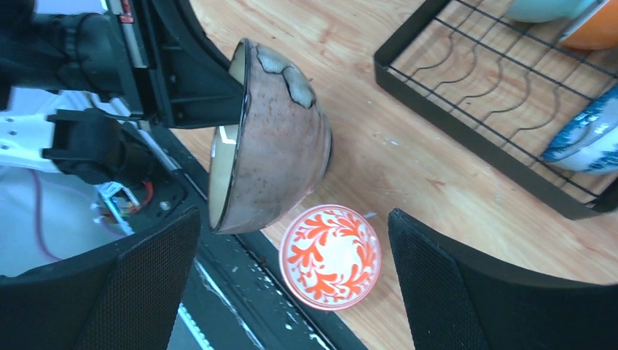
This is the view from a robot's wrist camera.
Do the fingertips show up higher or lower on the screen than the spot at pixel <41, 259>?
Higher.
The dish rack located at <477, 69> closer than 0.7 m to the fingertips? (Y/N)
Y.
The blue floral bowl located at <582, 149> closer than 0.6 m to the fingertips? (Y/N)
Y.
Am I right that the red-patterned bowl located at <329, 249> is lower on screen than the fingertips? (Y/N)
Y.
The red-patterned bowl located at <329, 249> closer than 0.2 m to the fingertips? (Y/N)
N.
